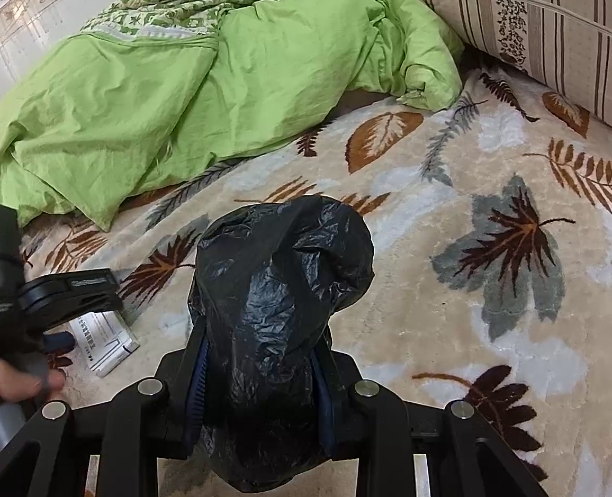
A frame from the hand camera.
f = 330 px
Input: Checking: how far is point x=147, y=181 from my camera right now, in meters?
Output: ~0.446 meters.
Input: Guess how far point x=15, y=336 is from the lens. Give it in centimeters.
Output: ~11.3 centimeters.
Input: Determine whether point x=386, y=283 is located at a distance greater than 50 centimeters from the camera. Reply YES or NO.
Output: NO.
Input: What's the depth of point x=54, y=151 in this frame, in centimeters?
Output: ~36.6 centimeters.
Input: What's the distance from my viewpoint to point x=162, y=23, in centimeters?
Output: ~40.1 centimeters.
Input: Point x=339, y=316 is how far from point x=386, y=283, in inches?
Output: ~1.7 inches.
